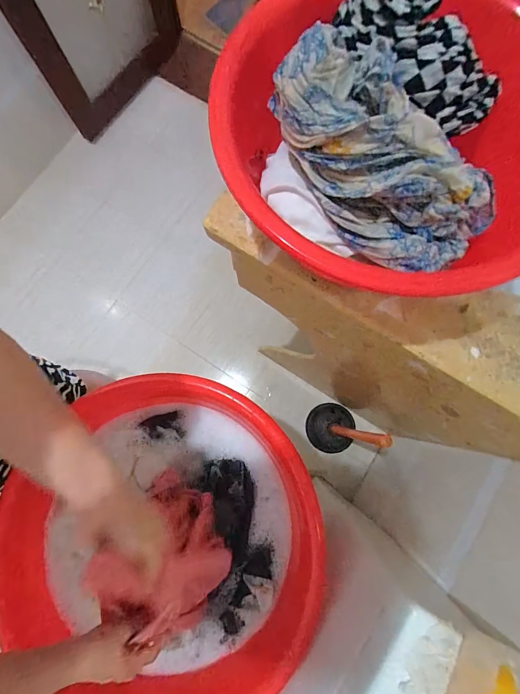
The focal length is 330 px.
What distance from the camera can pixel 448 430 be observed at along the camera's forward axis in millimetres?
621

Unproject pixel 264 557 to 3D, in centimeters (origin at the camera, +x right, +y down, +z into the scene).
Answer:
(0.8, 37.3, 57.9)

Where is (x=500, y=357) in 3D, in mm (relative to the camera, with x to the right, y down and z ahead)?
(251, 11, 340)

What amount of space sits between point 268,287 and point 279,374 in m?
0.654

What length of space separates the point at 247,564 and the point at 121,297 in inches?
41.95

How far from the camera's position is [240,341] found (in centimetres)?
116.6

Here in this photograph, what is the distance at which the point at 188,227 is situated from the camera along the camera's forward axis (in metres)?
1.292

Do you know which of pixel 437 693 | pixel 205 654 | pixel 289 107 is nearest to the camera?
pixel 289 107

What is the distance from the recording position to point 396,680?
0.351m

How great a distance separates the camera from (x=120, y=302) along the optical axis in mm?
1293

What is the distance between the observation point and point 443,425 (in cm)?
61.2

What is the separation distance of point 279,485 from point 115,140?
1439mm

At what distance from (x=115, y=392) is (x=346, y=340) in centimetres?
40.3

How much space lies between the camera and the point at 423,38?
0.893ft

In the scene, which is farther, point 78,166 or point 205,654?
point 78,166

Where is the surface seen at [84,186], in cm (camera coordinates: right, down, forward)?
(-69.3, -63.3, 128.8)

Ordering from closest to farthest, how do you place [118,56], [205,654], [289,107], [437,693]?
[289,107] → [437,693] → [205,654] → [118,56]

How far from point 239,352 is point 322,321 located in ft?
2.267

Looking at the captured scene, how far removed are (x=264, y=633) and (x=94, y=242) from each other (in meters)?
1.356

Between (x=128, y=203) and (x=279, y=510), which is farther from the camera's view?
(x=128, y=203)

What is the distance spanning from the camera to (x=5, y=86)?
1045mm

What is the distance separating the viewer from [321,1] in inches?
12.06

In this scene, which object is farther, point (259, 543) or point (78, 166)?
point (78, 166)
